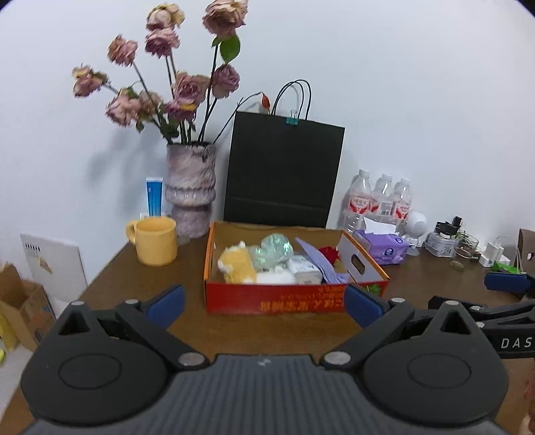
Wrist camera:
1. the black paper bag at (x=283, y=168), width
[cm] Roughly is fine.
25 centimeters
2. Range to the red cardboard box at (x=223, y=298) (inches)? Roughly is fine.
15 inches
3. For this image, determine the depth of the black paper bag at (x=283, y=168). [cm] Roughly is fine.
56 centimeters
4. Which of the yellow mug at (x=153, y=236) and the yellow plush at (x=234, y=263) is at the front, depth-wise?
the yellow plush
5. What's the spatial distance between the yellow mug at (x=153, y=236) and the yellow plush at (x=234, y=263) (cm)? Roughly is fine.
19 centimeters
